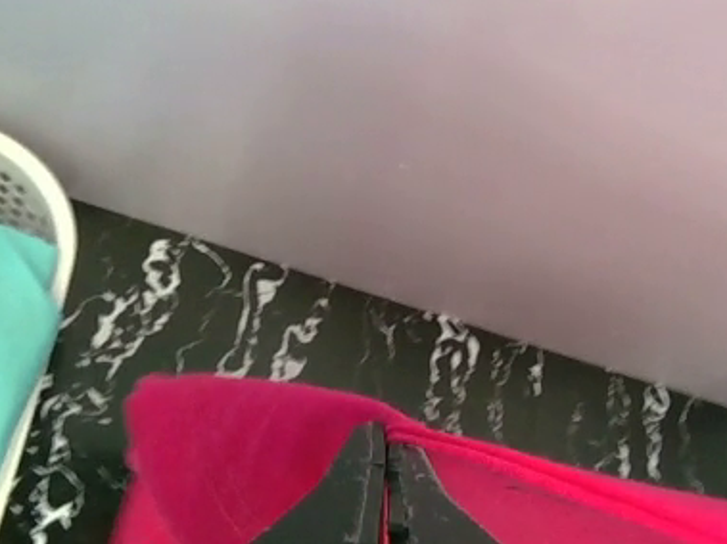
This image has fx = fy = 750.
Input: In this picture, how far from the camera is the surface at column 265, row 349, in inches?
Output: 21.5 inches, roughly.
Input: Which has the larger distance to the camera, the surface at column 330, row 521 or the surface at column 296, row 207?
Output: The surface at column 296, row 207.
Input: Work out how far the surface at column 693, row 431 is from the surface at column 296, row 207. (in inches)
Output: approx 17.3 inches
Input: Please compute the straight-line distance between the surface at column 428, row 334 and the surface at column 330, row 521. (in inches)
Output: It's about 20.4 inches.
